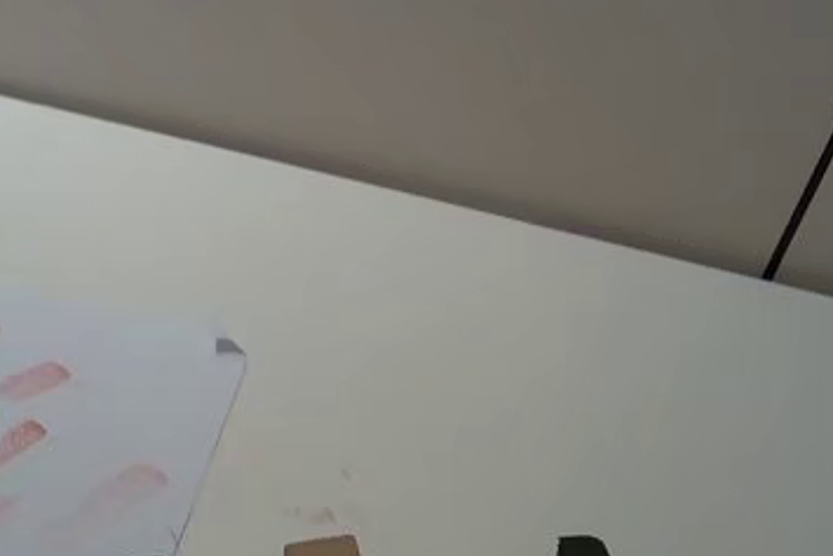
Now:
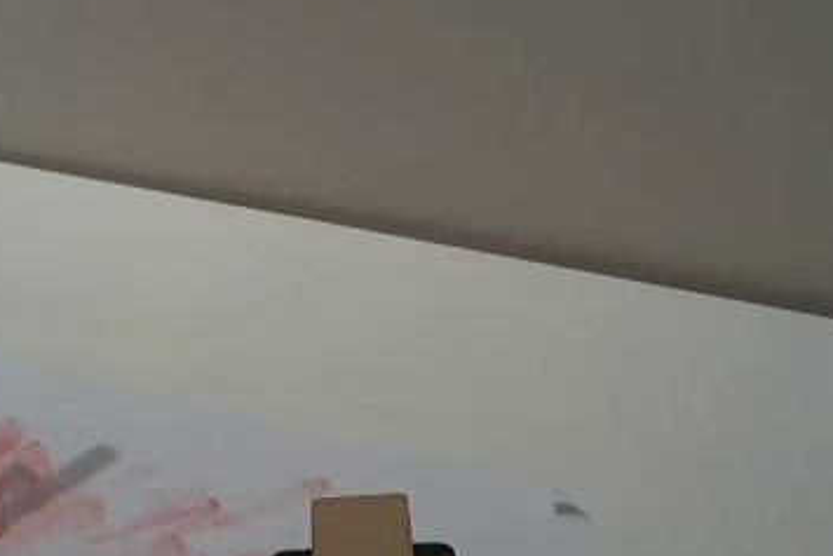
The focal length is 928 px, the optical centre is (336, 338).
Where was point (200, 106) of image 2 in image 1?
out of view
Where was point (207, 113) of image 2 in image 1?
out of view
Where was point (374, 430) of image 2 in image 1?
[51, 284]
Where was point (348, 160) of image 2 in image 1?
[54, 55]
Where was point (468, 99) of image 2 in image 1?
out of view
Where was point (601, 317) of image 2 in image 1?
[281, 201]
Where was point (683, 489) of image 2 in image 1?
[334, 334]
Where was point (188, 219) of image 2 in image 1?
out of view
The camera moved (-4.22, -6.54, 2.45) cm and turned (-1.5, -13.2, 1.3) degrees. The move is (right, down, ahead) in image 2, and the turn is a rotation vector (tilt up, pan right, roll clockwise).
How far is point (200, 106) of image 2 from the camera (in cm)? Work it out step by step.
Same point in image 1: out of view, so can't triangulate
Estimated depth: about 47.8 cm
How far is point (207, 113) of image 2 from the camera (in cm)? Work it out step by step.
Same point in image 1: out of view, so can't triangulate
Estimated depth: about 48.1 cm
